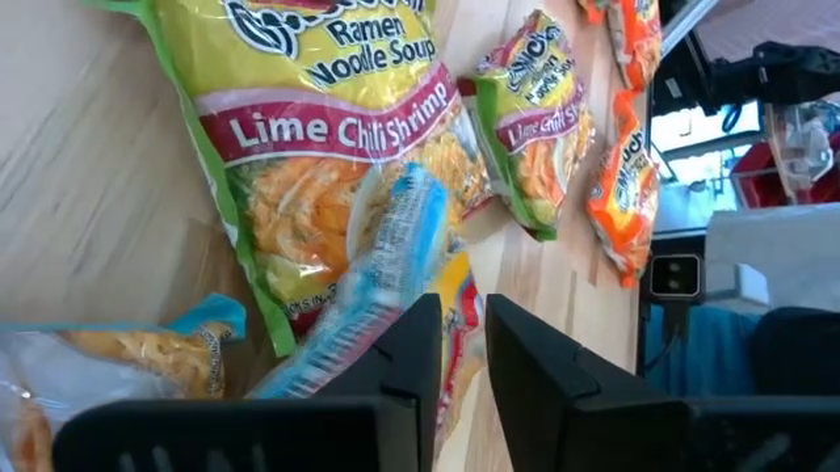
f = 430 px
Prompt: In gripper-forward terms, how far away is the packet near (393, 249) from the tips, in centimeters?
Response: 2.6

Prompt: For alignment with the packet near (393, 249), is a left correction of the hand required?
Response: yep

